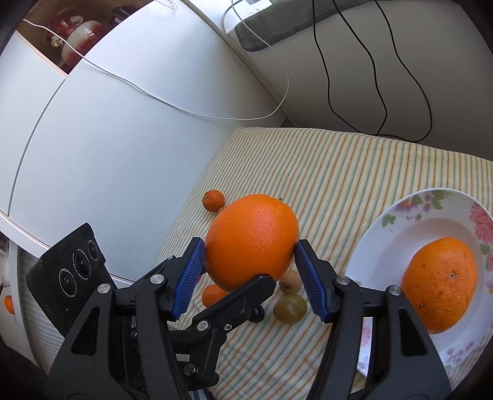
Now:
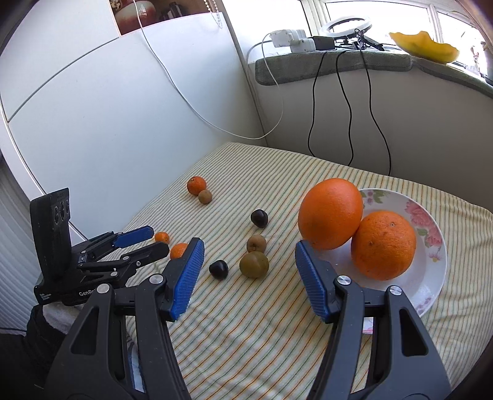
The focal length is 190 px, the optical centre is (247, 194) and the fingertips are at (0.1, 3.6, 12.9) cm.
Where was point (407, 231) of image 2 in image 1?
[468, 281]
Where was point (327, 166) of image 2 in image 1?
[350, 144]
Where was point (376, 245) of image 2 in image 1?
[426, 309]
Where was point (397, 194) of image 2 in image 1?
[461, 194]
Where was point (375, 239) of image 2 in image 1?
[427, 300]
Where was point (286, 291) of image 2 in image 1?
[325, 336]
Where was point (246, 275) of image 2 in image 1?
[281, 320]
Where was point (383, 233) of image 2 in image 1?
[438, 293]
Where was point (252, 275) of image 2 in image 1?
[288, 321]
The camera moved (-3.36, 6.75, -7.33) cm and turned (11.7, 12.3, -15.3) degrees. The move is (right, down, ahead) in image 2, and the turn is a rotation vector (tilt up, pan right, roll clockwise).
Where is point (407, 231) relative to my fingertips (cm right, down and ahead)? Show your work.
In image 1: (468, 281)
Lens distortion: too large to triangulate
Depth by eye ~ 12.5 cm
Right of the camera ~ 14.6 cm
Down from the camera ~ 3.3 cm
From the fingertips = (right, down, depth) - fingertips = (14.6, 3.3, 12.5) - (0.1, 3.6, 12.9) = (14.5, -0.3, -0.4) cm
Is that point where the fingertips would close? no
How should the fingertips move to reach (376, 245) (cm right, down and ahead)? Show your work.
In image 1: (426, 309)
Lens distortion: too large to triangulate
Depth by eye ~ 13.1 cm
Right of the camera ~ 11.1 cm
Down from the camera ~ 4.4 cm
From the fingertips = (right, down, depth) - fingertips = (11.1, 4.4, 13.1) - (0.1, 3.6, 12.9) = (11.0, 0.8, 0.2) cm
Is that point where the fingertips would close? no
